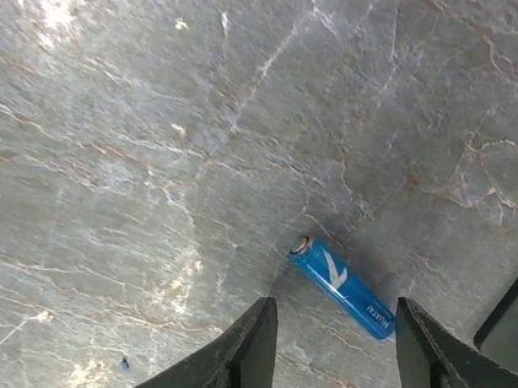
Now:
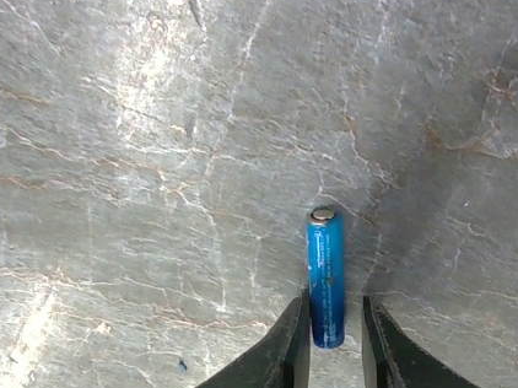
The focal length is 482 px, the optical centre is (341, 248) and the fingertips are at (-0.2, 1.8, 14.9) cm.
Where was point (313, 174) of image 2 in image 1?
[300, 194]
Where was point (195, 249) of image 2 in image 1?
[167, 248]
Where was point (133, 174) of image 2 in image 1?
[119, 164]
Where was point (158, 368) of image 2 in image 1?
[97, 365]
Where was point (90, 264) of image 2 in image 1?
[46, 248]
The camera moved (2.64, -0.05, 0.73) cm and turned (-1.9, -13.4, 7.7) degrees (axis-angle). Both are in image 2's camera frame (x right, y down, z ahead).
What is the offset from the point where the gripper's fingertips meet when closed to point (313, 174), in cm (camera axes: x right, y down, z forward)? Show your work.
In image 1: (300, 194)
Lens distortion: small
With the camera's turn undone = (300, 194) rotated by (1.9, 13.4, -7.7) degrees = (405, 176)
Shift in x = 405 − 313 = 92 px
Pixels from centre = 405 − 341 = 64 px
Depth = (focal length × move right − pixels from centre × move ahead) / shift = (482 × 2.64 − 64 × 0.73) / 92 = (1272.48 − 46.72) / 92 = 1225.76 / 92 = 13.3 cm
Right of the camera = (x − centre x) × depth / focal length = (313 − 341) × 13.3 / 482 = -0.8 cm
Down from the camera = (y − centre y) × depth / focal length = (174 − 248) × 13.3 / 482 = -2.0 cm
From the fingertips = (right, down, depth) − fingertips = (-0.8, -2.0, 13.3) − (-0.2, 1.8, 14.9) = (-0.6, -3.8, -1.6) cm
Between the fingers? no
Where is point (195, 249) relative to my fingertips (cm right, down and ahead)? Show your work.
In image 1: (167, 248)
Lens distortion: small
With the camera's turn undone = (167, 248) rotated by (1.9, 13.4, -7.7) degrees = (287, 247)
Shift in x = 287 − 195 = 92 px
Pixels from centre = 287 − 341 = -54 px
Depth = (focal length × move right − pixels from centre × move ahead) / shift = (482 × 2.64 − (-54) × 0.73) / 92 = (1272.48 − (-39.42)) / 92 = 1311.9 / 92 = 14.3 cm
Right of the camera = (x − centre x) × depth / focal length = (195 − 341) × 14.3 / 482 = -4.3 cm
Down from the camera = (y − centre y) × depth / focal length = (249 − 248) × 14.3 / 482 = 0.0 cm
From the fingertips = (right, down, depth) − fingertips = (-4.3, 0.0, 14.3) − (-0.2, 1.8, 14.9) = (-4.1, -1.8, -0.6) cm
Between the fingers? maybe
